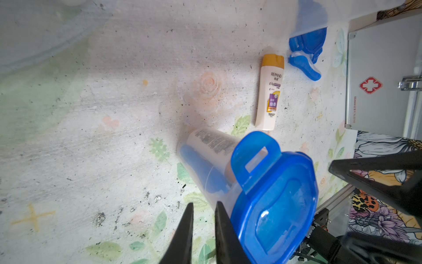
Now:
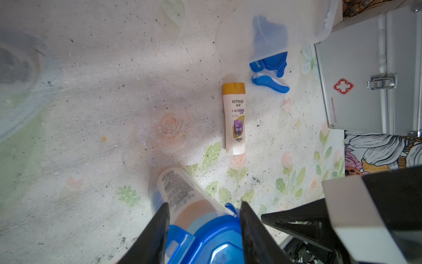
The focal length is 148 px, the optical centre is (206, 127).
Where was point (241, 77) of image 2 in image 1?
[279, 53]
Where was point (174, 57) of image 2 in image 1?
[223, 14]
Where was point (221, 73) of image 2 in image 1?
[262, 44]
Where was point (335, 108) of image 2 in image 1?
[356, 107]
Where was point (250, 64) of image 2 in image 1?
[290, 41]
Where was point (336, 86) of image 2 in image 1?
[363, 85]
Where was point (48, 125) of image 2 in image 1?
[94, 53]
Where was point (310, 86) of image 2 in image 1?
[337, 81]
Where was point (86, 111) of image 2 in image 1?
[132, 47]
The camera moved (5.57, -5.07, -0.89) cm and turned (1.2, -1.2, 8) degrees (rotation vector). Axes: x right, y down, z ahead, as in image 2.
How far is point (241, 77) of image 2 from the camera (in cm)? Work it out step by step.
Match in image 1: (279, 53)
Lens distortion: small
Without the rotation = (279, 53) rotated by (-1.2, 1.2, -8) degrees = (271, 47)
Disparity in x = 271 - 241 = 30 px
Pixels from centre = 271 - 206 = 65 px
Depth = (focal length * move right - pixels from centre * move ahead) / disparity = (148 * 5.57 - 65 * (-0.89)) / 30 = (824.36 - (-57.85)) / 30 = 882.21 / 30 = 29.4 cm
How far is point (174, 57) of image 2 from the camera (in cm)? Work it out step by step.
Match in image 1: (223, 14)
Lens distortion: small, but non-square pixels can throw off triangulation
Depth ~ 22.4 cm
